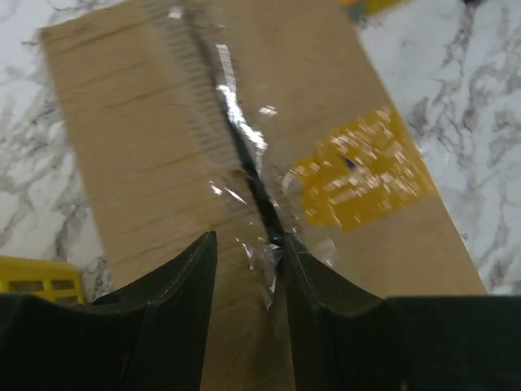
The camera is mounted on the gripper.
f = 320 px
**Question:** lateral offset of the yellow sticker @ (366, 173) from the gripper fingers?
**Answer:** 6 cm to the right

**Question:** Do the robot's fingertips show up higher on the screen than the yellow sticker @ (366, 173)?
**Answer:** no

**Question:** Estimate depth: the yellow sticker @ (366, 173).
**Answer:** roughly 15 cm

